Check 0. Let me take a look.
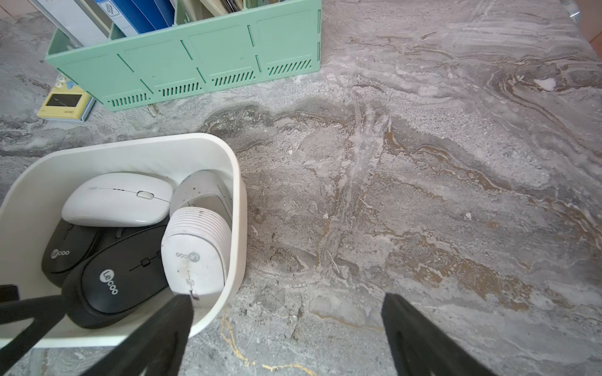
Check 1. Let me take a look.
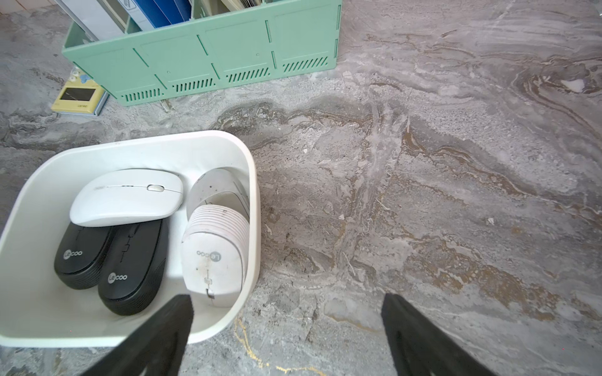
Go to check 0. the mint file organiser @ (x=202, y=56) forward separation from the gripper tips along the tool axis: 24 cm
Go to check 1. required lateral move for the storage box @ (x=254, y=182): left
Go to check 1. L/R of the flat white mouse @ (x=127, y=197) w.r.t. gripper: left
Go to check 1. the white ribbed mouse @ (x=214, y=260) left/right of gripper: left
